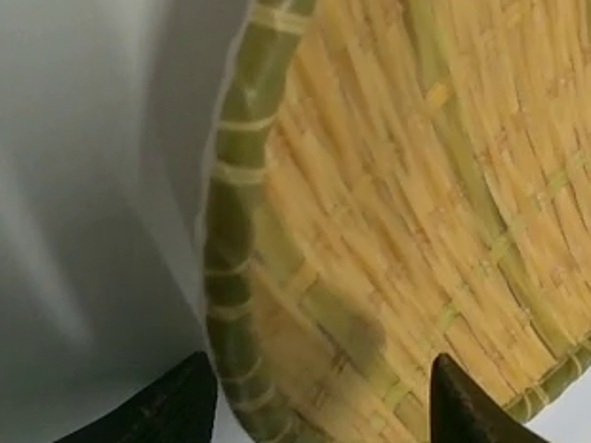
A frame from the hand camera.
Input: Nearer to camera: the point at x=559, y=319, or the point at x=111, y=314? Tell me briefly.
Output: It's the point at x=111, y=314.
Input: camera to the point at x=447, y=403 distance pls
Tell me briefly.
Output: Approximately 11.3 centimeters.
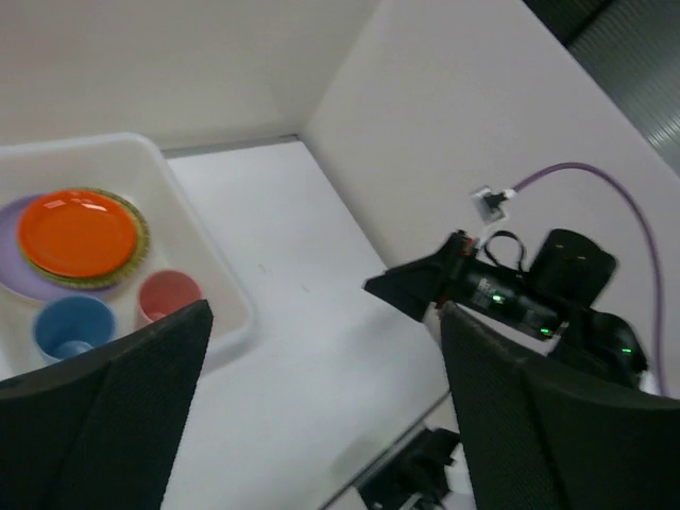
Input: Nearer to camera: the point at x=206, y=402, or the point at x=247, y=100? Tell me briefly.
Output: It's the point at x=206, y=402.
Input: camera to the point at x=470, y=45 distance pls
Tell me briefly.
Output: Approximately 73.5 centimeters.
